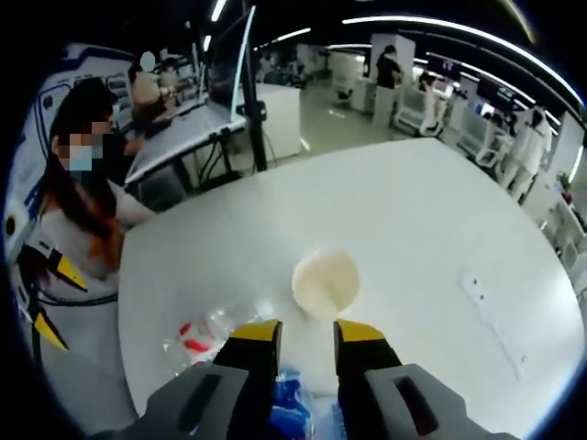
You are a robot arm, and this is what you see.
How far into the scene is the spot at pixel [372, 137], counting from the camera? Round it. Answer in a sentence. The scene depth at the spot at pixel [372, 137] is 92 in.
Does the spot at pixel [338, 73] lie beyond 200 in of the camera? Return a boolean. false
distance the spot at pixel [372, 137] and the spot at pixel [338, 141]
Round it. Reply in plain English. Straight-line distance, the spot at pixel [372, 137] to the spot at pixel [338, 141]: 22 in.
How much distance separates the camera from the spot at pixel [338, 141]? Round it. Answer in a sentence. From the viewpoint of this photo, the spot at pixel [338, 141] is 87 in away.
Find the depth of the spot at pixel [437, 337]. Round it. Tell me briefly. The spot at pixel [437, 337] sits 7 in from the camera.
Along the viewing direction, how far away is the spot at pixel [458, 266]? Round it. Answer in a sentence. The camera is separated from the spot at pixel [458, 266] by 10 in.
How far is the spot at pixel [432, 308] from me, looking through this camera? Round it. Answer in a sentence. The spot at pixel [432, 308] lies at roughly 9 in from the camera.
